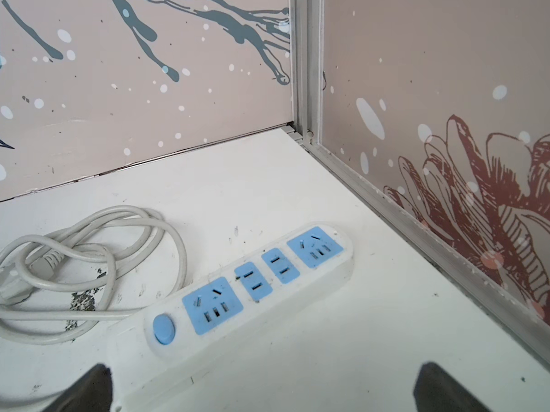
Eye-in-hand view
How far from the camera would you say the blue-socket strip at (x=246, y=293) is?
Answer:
It's 8.6 inches away.
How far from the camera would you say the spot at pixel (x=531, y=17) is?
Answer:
It's 8.3 inches away.
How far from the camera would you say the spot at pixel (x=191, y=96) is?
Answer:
It's 18.1 inches away.
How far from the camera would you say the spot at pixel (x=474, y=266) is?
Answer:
It's 12.5 inches away.
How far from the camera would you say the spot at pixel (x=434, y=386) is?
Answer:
It's 3.5 inches away.
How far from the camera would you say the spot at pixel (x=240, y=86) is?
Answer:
It's 18.9 inches away.
